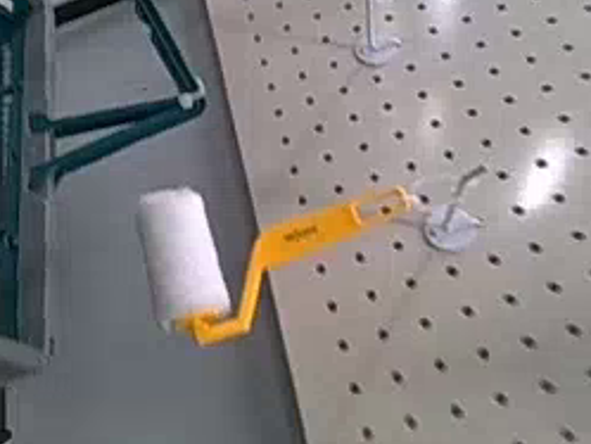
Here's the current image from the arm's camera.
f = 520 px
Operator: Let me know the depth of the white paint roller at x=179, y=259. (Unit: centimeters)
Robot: 28.3
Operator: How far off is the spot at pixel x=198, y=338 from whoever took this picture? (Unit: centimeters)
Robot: 27.5
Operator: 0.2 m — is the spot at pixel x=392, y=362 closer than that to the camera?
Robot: No
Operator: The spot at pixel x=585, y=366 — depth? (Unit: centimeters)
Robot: 32.3
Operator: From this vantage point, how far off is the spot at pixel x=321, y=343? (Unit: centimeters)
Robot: 35.8
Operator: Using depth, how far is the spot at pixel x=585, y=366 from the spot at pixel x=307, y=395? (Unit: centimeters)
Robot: 17.5
